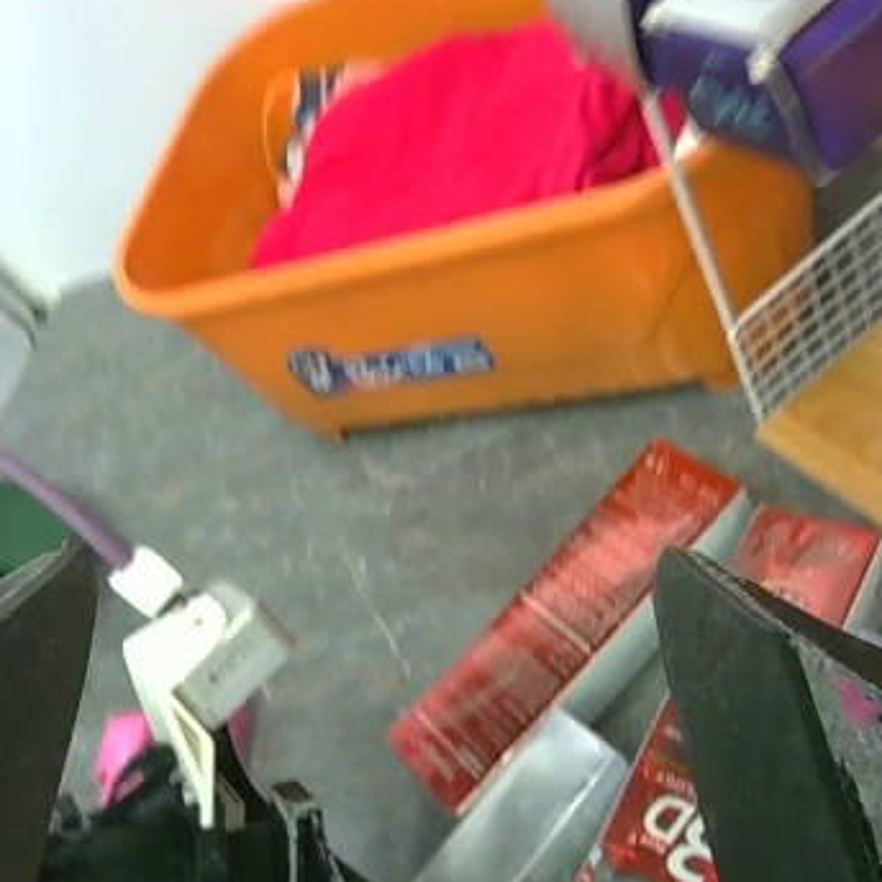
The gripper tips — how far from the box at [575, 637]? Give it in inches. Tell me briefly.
Straight-line range from the fingertips to the box at [575, 637]: 12.5 in.
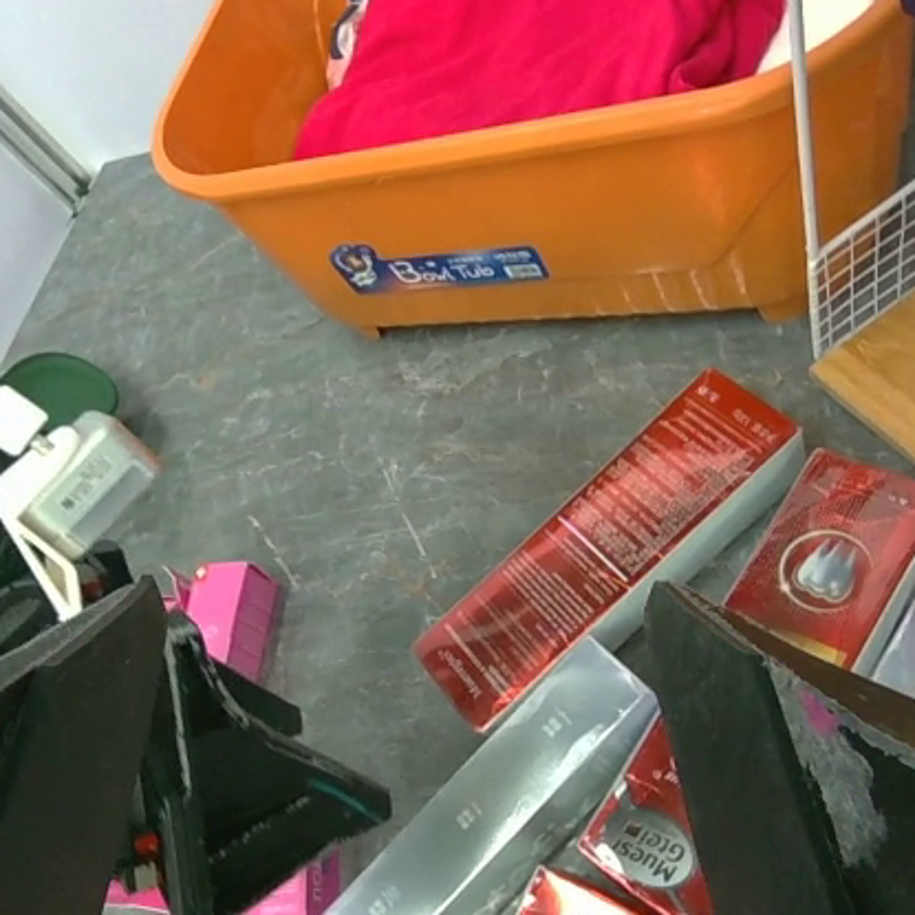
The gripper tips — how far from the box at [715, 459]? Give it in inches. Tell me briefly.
Straight-line range from the fingertips to the box at [715, 459]: 10.7 in.
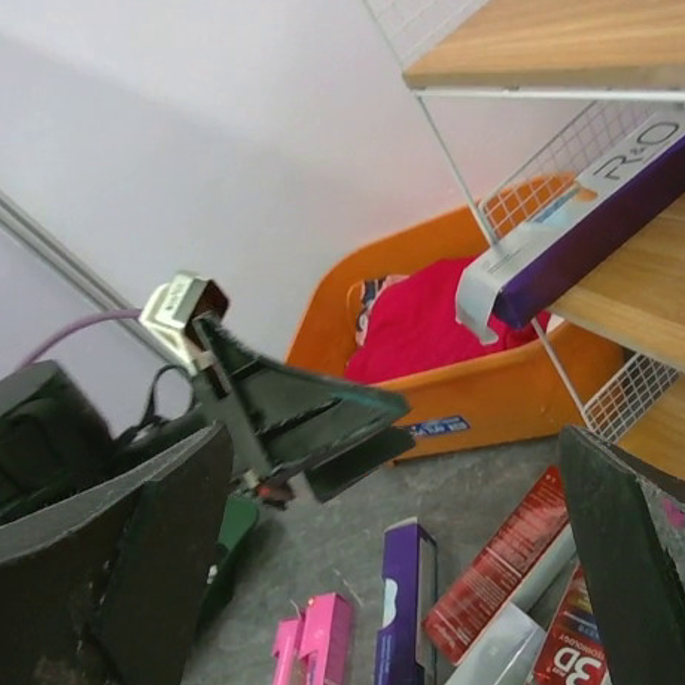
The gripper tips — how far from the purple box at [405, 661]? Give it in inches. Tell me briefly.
Straight-line range from the fingertips to the purple box at [405, 661]: 17.0 in.
